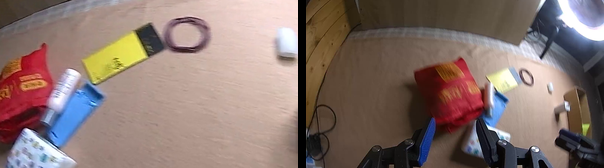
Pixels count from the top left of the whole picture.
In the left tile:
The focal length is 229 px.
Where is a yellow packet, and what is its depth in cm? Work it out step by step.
Pixel: (116, 58)
Edge pixels: (85, 72), (158, 35)
Span in pixels = sqrt((158 - 85)**2 + (72 - 35)**2) = 82 px
Physical span ~ 10.1 cm
Distance = focal length * physical span / span in pixels = 229 * 10.1 / 82 = 28.2 cm
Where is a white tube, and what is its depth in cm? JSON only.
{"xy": [63, 89], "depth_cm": 25.8}
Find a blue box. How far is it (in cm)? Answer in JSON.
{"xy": [76, 116], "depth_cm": 25.4}
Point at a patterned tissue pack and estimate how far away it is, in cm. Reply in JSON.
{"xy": [37, 161], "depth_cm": 22.0}
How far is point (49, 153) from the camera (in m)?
0.220
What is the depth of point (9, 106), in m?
0.258
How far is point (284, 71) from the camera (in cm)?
18.4
